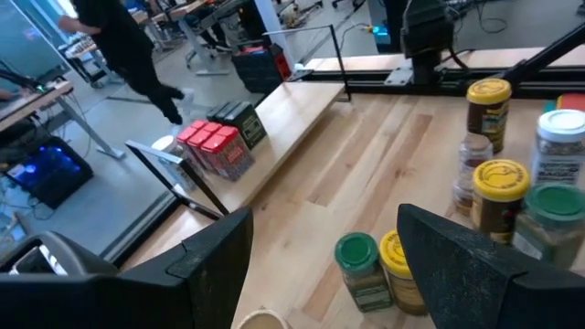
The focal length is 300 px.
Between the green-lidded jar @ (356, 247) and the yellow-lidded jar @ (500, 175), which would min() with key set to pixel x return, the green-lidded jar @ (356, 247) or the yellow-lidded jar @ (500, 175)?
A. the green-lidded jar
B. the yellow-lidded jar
A.
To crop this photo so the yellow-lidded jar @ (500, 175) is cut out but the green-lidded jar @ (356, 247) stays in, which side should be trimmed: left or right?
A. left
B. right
B.
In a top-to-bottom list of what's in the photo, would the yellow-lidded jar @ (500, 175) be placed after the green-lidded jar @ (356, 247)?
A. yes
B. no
B.
